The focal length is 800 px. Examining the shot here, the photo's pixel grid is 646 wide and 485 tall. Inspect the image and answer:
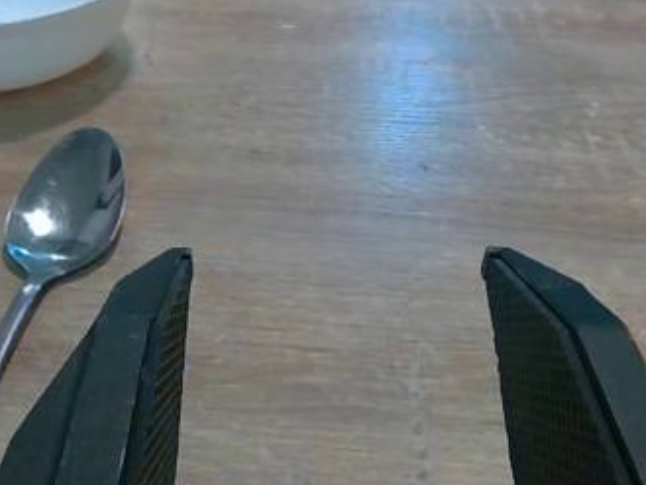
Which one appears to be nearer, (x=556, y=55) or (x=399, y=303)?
(x=399, y=303)

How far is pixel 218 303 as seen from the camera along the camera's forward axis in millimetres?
235

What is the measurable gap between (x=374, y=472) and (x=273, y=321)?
0.06 meters

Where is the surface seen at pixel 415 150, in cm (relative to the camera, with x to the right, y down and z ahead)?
(3.5, -3.6, 30.7)

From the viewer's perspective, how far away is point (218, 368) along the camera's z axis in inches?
8.53

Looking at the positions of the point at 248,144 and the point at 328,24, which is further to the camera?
the point at 328,24

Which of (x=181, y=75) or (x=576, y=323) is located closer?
(x=576, y=323)

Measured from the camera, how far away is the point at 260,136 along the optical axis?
311 millimetres

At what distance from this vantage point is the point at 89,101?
0.33 meters

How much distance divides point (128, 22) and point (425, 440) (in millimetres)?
279

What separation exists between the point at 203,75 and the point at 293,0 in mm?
101

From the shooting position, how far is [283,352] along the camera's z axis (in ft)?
0.73

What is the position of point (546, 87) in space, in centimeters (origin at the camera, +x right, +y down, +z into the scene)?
(9.9, -6.9, 35.4)

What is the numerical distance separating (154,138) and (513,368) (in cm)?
23.3

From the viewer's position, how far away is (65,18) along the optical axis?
0.31 meters

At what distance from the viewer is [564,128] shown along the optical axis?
32.5 cm

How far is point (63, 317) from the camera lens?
0.23 meters

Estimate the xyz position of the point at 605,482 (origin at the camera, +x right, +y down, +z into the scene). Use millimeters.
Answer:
(25, 21, 75)

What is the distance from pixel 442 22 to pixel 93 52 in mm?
180

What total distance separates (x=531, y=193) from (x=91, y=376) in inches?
9.20

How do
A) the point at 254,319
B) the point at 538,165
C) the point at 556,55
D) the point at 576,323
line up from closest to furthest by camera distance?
1. the point at 576,323
2. the point at 254,319
3. the point at 538,165
4. the point at 556,55

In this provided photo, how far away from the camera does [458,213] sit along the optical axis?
0.28 m

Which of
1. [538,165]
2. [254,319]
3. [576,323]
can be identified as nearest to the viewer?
[576,323]
